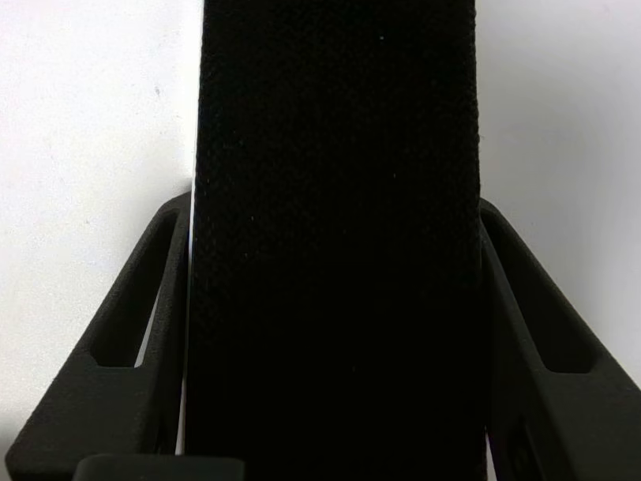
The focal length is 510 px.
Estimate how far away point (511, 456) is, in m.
0.084
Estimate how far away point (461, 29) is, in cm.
9.9
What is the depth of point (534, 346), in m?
0.091
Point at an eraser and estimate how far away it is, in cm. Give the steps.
Position in the image: (336, 182)
Endpoints: (193, 223), (478, 226)
Size in pixels = √((478 − 193)² + (226 − 223)²) = 285 px
Physical size ≈ 5.4 cm
Distance = focal length × physical size ÷ size in pixels = 510 × 5.4 ÷ 285 = 9.7 cm
